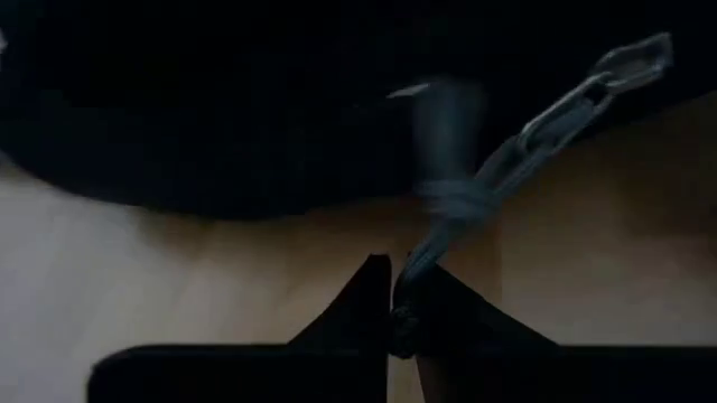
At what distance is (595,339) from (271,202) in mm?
132

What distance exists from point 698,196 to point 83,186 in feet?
0.925

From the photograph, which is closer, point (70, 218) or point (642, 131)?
point (642, 131)

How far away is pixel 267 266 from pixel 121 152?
0.105 metres

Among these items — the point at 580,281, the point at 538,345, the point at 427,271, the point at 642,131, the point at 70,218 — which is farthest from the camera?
the point at 70,218

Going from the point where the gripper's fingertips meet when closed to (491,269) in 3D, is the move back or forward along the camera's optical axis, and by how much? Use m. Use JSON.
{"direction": "forward", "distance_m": 0.025}

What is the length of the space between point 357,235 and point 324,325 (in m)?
0.090

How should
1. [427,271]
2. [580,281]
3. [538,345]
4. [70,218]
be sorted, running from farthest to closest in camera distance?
[70,218], [580,281], [427,271], [538,345]

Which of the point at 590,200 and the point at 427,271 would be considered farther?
the point at 590,200

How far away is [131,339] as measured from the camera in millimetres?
151

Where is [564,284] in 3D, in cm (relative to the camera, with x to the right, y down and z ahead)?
(7.1, 2.8, 12.6)

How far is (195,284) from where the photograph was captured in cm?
15.8

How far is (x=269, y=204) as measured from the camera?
16.2 cm

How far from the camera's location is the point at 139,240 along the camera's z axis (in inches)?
6.97

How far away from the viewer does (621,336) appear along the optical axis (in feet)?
0.376

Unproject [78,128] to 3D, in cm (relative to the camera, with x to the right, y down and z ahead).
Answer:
(-15.3, -4.2, 19.4)

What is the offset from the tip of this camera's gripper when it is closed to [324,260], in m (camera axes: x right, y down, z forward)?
(-0.025, 0.004, 0.041)

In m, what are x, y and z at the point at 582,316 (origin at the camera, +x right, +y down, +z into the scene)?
(0.074, 0.037, 0.120)

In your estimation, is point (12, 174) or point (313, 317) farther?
point (12, 174)

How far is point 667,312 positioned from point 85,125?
27.1cm

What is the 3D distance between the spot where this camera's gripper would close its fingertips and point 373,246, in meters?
0.040

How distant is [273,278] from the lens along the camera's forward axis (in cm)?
15.1

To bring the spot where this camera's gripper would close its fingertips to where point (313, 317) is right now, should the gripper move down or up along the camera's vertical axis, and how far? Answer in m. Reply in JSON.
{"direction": "down", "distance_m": 0.024}

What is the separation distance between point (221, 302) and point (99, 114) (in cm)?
12.9

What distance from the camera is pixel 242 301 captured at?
14.9cm

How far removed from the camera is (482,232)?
0.143 m

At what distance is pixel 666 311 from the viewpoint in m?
0.116
